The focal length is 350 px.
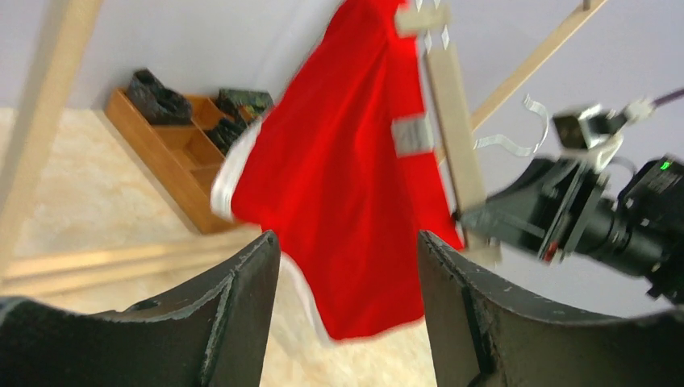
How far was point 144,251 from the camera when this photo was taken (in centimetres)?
35.0

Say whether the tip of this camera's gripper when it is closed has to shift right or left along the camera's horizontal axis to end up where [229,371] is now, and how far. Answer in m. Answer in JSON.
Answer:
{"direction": "left", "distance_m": 0.029}

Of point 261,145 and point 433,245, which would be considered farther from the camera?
point 261,145

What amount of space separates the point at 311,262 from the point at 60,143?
0.359m

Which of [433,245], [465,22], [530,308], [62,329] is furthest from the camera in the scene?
[465,22]

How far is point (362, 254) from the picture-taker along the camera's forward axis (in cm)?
35.1

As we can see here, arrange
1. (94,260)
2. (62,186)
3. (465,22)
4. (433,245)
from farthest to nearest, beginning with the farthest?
(465,22)
(62,186)
(94,260)
(433,245)

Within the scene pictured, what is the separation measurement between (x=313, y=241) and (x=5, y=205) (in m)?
0.228

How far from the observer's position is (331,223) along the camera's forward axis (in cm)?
34.5

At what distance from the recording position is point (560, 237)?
319 millimetres

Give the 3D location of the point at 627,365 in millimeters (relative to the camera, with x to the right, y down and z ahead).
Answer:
(34, 21, 42)

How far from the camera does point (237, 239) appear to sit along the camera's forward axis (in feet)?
1.480

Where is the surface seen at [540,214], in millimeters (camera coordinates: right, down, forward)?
(181, 19, 325)

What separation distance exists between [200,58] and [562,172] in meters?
0.573

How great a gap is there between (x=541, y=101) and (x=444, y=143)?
47.9cm

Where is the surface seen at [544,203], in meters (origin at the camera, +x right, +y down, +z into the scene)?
(0.184, 0.009, 0.324)

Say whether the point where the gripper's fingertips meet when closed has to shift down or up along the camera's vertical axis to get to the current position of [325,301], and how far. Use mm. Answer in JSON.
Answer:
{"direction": "down", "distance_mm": 94}

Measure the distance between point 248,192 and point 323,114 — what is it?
97 mm

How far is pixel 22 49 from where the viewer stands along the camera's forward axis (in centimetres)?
39.6

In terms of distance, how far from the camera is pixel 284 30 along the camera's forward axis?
2.331 feet

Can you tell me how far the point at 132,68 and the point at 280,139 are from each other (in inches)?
14.03

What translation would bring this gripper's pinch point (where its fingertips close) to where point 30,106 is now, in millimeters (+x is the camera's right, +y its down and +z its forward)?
(-171, -66, 37)

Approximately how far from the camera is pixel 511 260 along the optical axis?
2.491 ft

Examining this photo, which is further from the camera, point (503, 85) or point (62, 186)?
point (503, 85)

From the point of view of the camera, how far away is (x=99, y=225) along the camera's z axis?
38.9 cm

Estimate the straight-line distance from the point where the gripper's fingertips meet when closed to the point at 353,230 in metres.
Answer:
0.196

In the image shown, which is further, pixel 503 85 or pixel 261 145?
pixel 503 85
